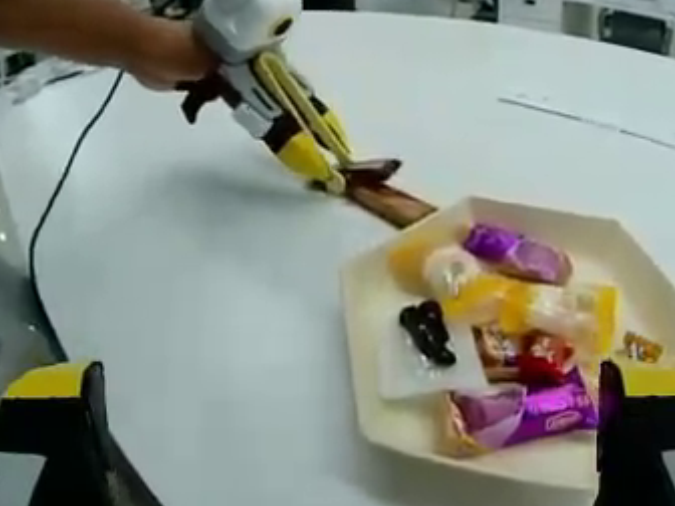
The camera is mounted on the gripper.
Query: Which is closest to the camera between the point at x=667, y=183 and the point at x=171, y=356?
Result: Looks like the point at x=171, y=356.
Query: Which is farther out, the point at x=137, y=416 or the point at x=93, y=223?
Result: It would be the point at x=93, y=223.
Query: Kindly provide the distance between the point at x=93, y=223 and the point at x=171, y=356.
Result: Around 20.6 centimeters.
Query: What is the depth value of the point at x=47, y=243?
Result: It's 34.8 centimeters away.
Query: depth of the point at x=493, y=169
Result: Maybe 38.6 centimeters.
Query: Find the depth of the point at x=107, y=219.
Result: Somewhere near 37.4 centimeters.
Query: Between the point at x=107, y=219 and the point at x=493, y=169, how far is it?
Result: 38.1 centimeters
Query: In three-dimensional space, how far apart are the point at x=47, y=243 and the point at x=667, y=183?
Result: approx 62.4 centimeters
